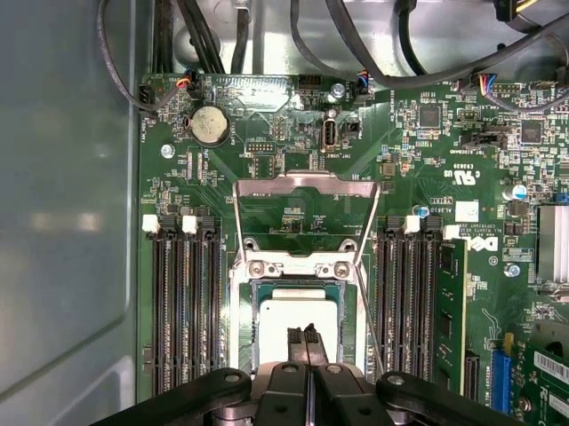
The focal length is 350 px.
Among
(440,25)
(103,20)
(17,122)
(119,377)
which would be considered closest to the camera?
(17,122)

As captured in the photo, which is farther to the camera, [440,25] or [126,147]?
[440,25]

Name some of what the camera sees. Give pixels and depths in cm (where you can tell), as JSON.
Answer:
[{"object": "thin steel locking lever", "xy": [367, 311], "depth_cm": 19.3}, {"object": "green motherboard", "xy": [268, 116], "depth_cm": 19.7}, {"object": "large window", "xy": [301, 184]}]

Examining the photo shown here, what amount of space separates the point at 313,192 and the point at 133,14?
0.446 feet

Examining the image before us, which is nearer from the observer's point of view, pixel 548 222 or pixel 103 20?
pixel 103 20

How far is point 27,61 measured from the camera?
0.362 feet

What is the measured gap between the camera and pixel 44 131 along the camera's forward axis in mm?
120

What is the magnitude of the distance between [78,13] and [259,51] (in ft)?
0.33

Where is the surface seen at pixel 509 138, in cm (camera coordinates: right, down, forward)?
(12.8, -4.6, 19.7)

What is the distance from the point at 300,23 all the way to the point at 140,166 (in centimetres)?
12.7

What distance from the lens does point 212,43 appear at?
20.7cm

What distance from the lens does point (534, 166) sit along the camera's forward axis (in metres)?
0.20

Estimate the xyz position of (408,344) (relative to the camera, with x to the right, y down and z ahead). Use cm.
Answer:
(7.0, 7.0, 19.5)

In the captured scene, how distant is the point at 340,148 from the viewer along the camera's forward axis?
0.647ft

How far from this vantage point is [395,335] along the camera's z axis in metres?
0.20

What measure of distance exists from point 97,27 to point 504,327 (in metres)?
0.26

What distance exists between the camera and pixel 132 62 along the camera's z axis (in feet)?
0.61

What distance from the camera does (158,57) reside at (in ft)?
0.69
